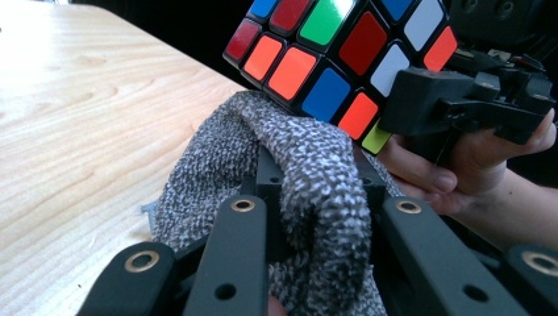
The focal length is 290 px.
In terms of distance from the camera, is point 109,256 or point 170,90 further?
point 170,90

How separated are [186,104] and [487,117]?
1.098 feet

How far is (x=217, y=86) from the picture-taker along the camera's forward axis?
18.35 inches

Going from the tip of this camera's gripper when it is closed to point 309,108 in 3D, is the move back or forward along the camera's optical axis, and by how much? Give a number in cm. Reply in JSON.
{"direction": "back", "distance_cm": 2.6}

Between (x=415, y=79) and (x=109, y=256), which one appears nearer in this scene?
(x=415, y=79)

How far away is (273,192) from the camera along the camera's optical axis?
8.1cm

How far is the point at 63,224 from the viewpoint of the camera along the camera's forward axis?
18.2cm

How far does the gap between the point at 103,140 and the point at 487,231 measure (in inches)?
13.72

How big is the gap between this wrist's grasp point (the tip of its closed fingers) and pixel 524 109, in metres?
0.096

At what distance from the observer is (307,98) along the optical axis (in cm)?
8.8

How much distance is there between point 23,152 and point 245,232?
0.237 meters

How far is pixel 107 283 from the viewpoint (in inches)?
2.12

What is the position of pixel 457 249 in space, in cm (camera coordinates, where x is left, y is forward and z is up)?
(-3.6, 5.7, -1.8)

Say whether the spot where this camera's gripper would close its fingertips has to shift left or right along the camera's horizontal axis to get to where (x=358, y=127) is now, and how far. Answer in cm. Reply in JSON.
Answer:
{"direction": "right", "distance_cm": 2.1}

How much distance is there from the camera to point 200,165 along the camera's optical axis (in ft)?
0.370

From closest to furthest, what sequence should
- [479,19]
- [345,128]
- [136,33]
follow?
[345,128]
[479,19]
[136,33]

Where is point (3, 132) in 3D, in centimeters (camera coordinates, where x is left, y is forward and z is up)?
(21.3, 21.9, 2.0)

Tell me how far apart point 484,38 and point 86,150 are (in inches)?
11.58

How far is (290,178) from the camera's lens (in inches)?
3.08

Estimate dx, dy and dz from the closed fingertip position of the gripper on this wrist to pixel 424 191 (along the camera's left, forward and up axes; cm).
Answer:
(-9.0, 8.2, -1.6)

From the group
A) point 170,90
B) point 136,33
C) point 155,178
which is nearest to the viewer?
point 155,178

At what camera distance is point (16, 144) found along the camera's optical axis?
21.5cm

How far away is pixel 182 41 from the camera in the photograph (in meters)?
1.231

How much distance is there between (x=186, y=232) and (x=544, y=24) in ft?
0.644

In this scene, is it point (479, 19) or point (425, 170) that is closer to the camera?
point (479, 19)

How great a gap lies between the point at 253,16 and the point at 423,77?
0.220ft

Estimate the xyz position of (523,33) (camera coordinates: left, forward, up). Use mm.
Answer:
(-123, 143, 63)
